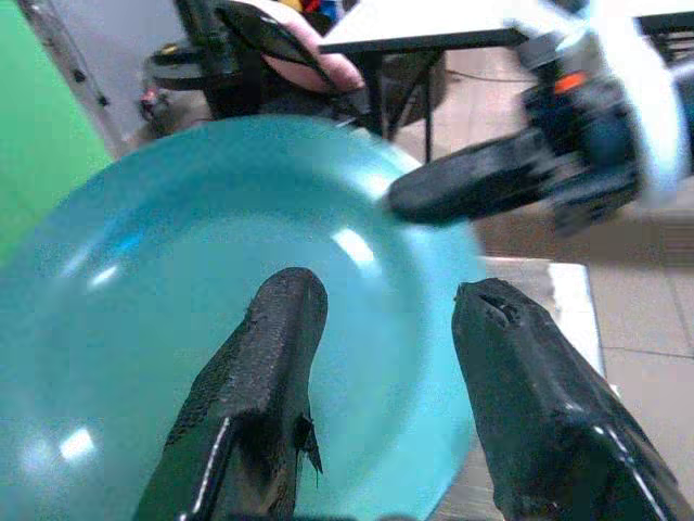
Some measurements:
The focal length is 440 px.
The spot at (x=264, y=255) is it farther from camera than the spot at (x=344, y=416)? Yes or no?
Yes
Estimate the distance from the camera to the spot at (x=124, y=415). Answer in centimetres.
18.4cm
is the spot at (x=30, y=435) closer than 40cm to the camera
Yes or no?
Yes
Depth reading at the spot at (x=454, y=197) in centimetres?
19.0cm
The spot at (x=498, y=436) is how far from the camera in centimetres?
7.4cm
